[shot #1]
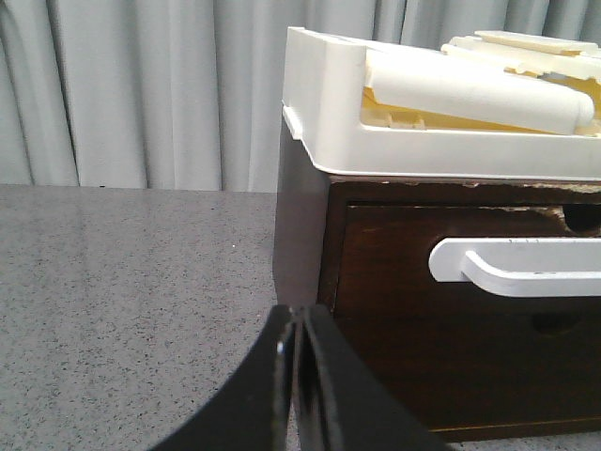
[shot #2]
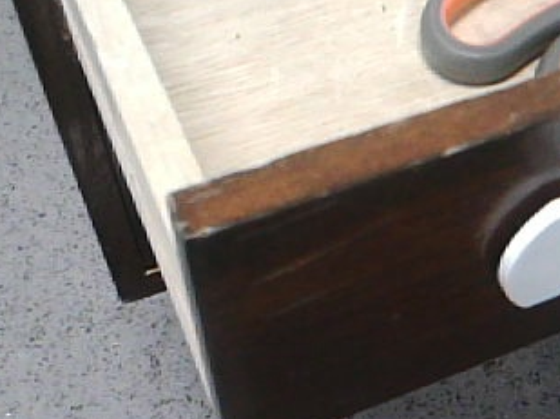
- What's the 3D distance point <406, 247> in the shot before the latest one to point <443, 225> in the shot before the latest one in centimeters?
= 2.6
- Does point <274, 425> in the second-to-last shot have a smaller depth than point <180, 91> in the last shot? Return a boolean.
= True
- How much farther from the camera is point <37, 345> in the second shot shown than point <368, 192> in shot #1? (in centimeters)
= 7.3
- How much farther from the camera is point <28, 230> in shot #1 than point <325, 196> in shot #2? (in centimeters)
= 47.6
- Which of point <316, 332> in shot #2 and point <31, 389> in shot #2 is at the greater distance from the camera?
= point <31, 389> in shot #2
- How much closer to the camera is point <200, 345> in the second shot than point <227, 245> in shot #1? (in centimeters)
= 45.8
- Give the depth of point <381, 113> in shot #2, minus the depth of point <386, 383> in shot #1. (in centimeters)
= -6.8
